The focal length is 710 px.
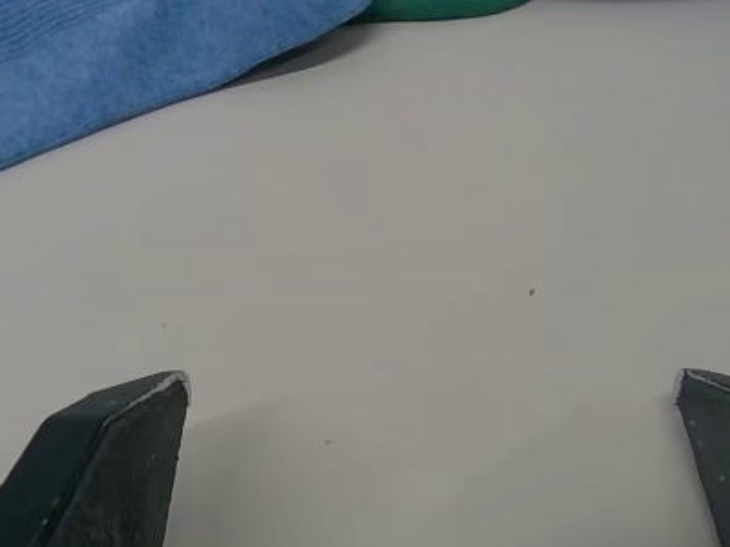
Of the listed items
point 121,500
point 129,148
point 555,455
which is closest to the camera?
point 121,500

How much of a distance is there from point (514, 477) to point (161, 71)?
153 millimetres

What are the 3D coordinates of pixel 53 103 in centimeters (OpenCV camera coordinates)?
(-8.4, -4.5, 19.4)

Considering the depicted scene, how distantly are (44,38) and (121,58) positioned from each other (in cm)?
2.5

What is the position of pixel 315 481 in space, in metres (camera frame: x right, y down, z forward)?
(-0.007, 0.030, 0.103)

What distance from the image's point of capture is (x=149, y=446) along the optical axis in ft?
0.269

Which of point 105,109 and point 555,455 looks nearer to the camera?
point 555,455

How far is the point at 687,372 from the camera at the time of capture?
0.096 m

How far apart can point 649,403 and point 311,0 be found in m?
0.146

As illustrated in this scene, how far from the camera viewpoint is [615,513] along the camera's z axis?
0.312 ft

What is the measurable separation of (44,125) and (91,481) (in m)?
0.152

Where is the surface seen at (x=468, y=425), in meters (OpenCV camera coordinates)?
(0.016, 0.023, 0.107)

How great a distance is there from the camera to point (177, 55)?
0.660 feet

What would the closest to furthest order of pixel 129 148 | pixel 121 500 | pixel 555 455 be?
pixel 121 500 → pixel 555 455 → pixel 129 148

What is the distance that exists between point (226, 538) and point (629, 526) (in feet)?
0.182

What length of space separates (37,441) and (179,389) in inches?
0.90

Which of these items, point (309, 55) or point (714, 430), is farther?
point (309, 55)

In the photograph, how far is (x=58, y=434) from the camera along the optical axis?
71 millimetres

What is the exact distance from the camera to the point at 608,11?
0.209m

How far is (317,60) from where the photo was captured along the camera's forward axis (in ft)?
0.694

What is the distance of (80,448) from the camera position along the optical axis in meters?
0.068

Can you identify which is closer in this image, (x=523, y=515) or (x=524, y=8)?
(x=523, y=515)

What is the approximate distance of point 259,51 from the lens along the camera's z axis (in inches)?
7.93
